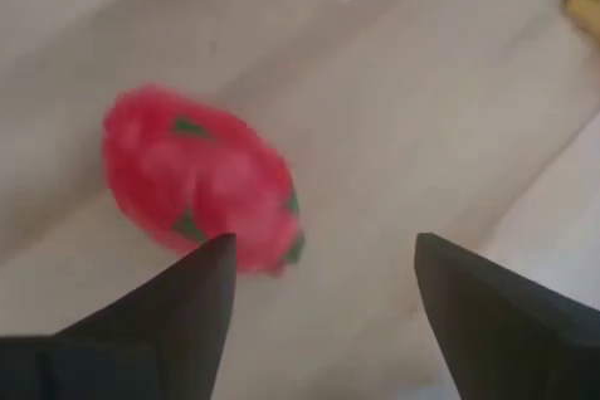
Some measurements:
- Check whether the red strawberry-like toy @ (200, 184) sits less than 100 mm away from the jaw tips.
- Yes.
